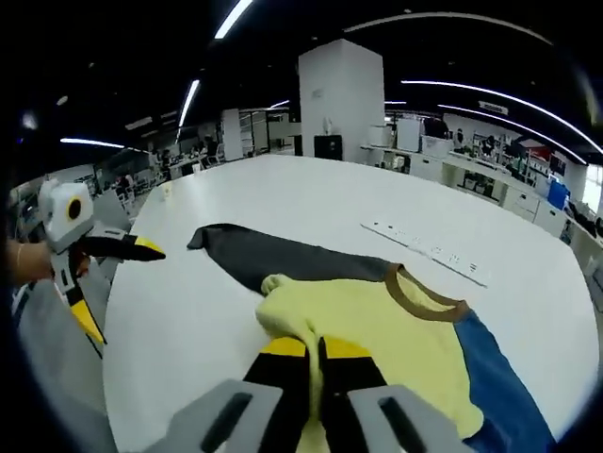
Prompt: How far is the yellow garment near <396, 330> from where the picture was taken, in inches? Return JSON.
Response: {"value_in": 8.0}

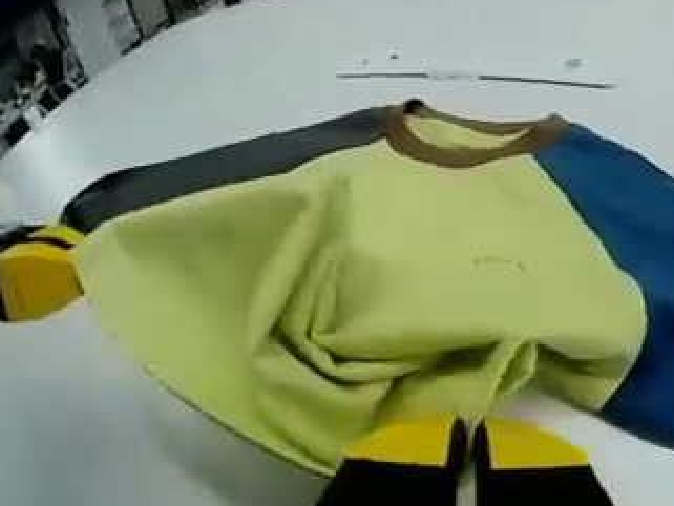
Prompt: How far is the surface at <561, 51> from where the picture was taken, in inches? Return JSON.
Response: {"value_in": 13.9}

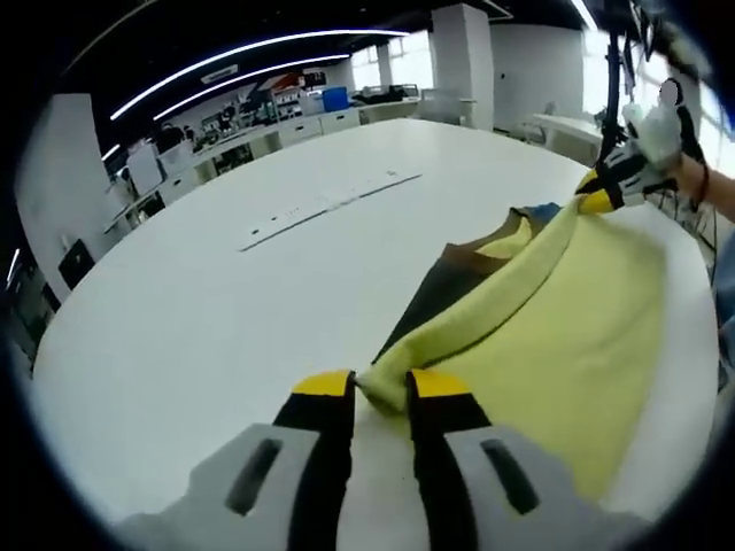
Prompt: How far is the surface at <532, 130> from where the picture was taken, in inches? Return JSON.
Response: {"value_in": 80.0}

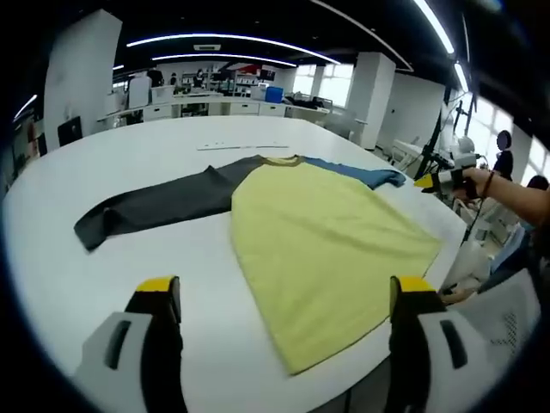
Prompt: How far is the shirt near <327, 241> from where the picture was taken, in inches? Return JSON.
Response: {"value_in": 10.0}

